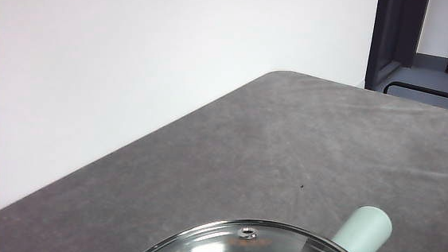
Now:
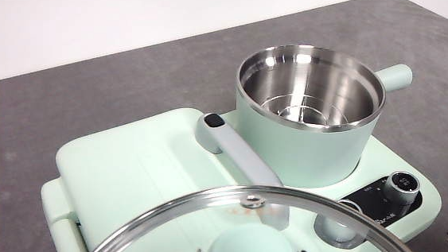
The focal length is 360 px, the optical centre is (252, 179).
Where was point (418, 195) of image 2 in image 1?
out of view
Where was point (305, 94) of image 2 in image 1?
out of view
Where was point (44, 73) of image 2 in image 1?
out of view
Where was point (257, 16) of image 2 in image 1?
[131, 135]
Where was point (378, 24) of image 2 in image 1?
[281, 110]
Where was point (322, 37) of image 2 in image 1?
[222, 144]
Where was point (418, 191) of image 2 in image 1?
out of view
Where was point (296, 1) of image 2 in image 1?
[177, 105]
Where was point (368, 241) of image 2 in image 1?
out of view
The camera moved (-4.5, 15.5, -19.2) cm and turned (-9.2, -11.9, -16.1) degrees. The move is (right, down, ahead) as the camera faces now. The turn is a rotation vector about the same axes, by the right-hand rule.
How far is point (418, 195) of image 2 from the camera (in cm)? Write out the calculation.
In image 1: out of view, so can't triangulate
Estimated depth ≈ 39.3 cm
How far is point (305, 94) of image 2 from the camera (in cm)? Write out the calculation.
In image 1: out of view, so can't triangulate
Estimated depth ≈ 45.2 cm
